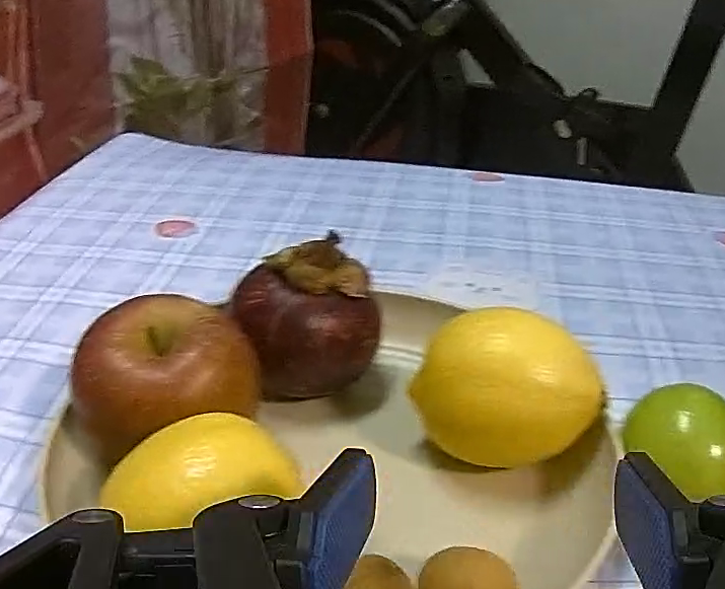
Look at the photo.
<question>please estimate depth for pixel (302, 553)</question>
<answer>approx. 3.9in</answer>
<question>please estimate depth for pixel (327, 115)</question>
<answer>approx. 52.8in</answer>
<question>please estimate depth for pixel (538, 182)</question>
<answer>approx. 20.8in</answer>
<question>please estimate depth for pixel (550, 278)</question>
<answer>approx. 15.7in</answer>
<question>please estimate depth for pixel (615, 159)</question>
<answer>approx. 43.5in</answer>
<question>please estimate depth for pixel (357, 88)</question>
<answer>approx. 50.5in</answer>
